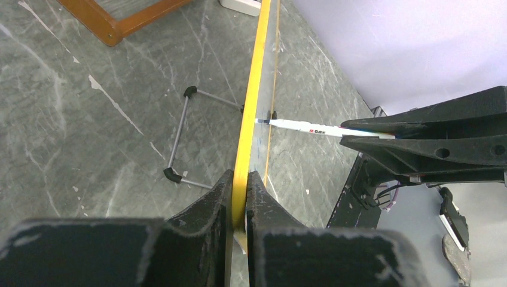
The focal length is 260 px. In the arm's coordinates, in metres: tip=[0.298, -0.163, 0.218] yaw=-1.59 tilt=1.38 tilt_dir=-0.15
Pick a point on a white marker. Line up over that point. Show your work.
White marker: at (332, 131)
Going straight down, the gripper lands at: (146, 222)
Error right in the picture: about 0.103 m
Error up in the picture: about 0.068 m
Picture right, in the arm's axes = (cos(yaw), sin(yaw)) = (cos(-1.59), sin(-1.59)) = (-0.019, -1.000)
Picture up, in the arm's axes = (-sin(yaw), cos(yaw)) = (1.000, -0.019)
Move = error right * picture right + error up * picture up = 0.103 * (-0.019, -1.000) + 0.068 * (1.000, -0.019) = (0.066, -0.104) m
New position = tip + move = (0.298, -0.163) + (0.066, -0.104) = (0.364, -0.267) m
Length of the move = sqrt(0.066^2 + (-0.104)^2) = 0.123 m
Lined up to begin with (within 0.02 m)? 0.123 >= 0.02, so no
